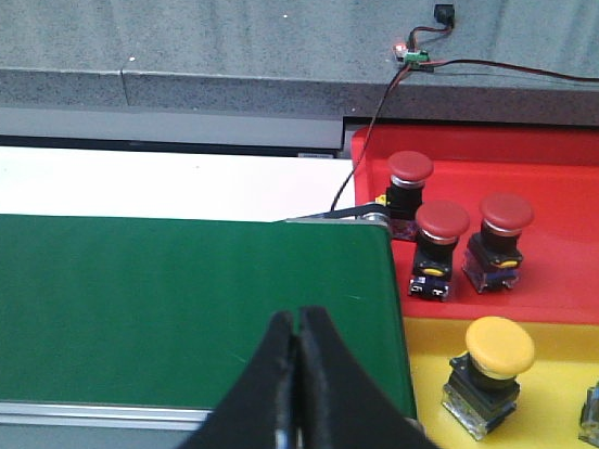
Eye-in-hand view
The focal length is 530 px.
### At what distance from the camera does the surface at (81, 103) appear?
1) 535 mm 2) 879 mm
1

### Camera distance of the surface at (475, 415)?
1) 334 mm 2) 1166 mm 3) 624 mm 4) 178 mm
1

### Which one is less deep in the scene, the surface at (314, 381) or the surface at (212, 185)?
1) the surface at (212, 185) 2) the surface at (314, 381)
2

### Where along the depth axis is the surface at (266, 272), counting from the camera?
1) 163 mm 2) 355 mm
2

